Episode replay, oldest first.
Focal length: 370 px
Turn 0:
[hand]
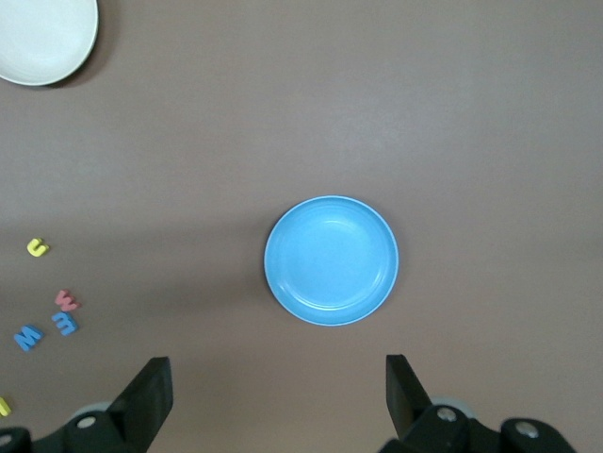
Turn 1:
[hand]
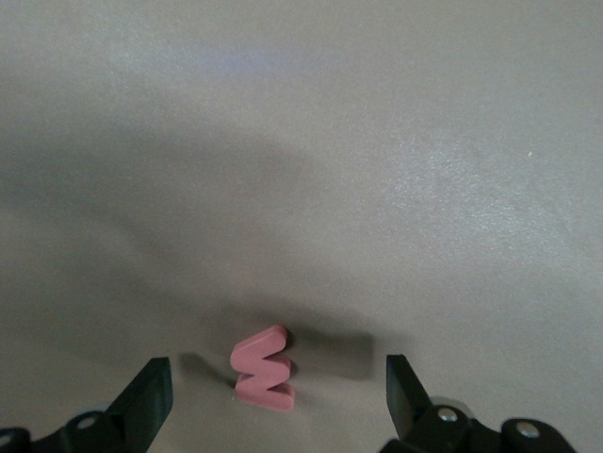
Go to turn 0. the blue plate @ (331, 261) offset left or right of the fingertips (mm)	57 right
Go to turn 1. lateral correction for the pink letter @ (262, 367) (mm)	6 left
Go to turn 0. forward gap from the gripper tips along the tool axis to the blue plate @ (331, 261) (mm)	392
